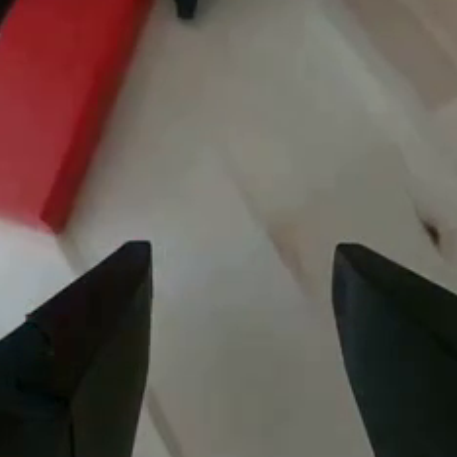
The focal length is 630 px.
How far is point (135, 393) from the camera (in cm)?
8.8
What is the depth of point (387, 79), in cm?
16.2
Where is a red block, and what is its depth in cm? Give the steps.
Position in the image: (16, 153)
Endpoints: (0, 29), (122, 77)
Size in pixels = sqrt((122 - 0)^2 + (77 - 29)^2) = 131 px
True size ≈ 3.2 cm
Depth = focal length * true size / size in pixels = 630 * 3.2 / 131 = 15.4 cm
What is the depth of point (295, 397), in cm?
13.9
